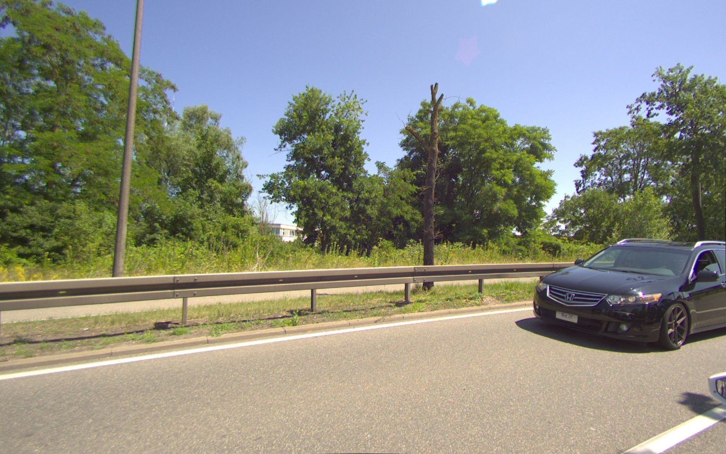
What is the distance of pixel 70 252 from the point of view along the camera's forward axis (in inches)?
484

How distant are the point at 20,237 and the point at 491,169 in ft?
76.2

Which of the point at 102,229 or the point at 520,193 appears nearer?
the point at 102,229

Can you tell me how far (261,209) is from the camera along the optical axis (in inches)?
1540

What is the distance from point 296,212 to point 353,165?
413cm

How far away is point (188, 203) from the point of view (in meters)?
20.3

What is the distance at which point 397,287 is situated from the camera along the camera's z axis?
8858 millimetres

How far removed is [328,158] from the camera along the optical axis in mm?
20165

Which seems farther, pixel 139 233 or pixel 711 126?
pixel 139 233

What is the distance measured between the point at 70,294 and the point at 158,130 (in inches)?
680

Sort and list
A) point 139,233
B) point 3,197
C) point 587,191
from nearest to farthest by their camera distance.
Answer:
point 3,197
point 139,233
point 587,191

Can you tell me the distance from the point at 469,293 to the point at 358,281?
8.70 feet

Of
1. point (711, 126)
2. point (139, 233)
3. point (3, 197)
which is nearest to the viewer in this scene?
point (711, 126)

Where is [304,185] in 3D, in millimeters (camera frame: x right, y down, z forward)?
(-3131, -2179, 19080)

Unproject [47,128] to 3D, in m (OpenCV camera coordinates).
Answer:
(-14.36, -4.41, 16.79)

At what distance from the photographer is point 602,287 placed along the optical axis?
5571 mm

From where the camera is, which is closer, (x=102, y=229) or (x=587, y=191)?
(x=102, y=229)

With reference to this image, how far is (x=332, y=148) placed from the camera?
20.7m

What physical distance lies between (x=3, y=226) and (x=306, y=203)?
37.8 feet

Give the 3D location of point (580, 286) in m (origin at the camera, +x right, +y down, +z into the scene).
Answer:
(3.37, 0.86, 5.84)

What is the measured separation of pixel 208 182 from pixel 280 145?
17.1 feet

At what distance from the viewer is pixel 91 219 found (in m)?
14.6

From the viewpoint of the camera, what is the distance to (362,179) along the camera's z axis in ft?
71.4
